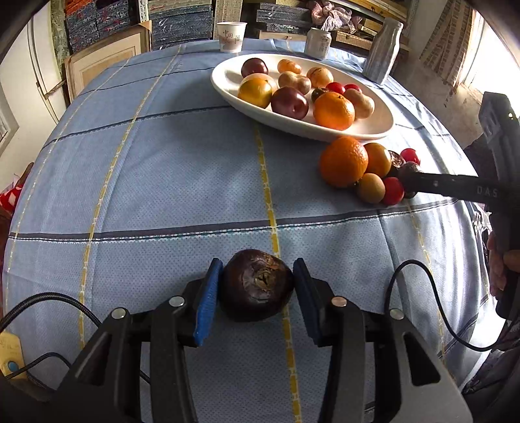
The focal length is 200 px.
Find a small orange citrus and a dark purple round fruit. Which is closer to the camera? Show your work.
Small orange citrus: at (344, 162), depth: about 14.4 cm
Dark purple round fruit: at (257, 282), depth: about 10.3 cm
Depths: 10.3 < 14.4
Closer to the camera: dark purple round fruit
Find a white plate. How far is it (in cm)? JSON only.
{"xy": [226, 76], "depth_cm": 23.1}
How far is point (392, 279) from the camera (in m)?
0.134
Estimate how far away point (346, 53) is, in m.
0.452
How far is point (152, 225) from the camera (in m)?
0.141
